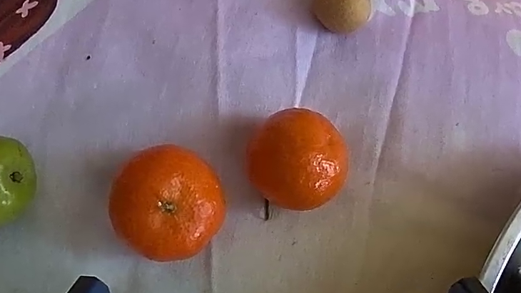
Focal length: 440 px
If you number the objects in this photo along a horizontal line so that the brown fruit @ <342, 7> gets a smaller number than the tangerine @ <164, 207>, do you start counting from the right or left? Right
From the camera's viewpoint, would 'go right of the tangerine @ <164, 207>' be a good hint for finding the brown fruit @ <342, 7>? Yes
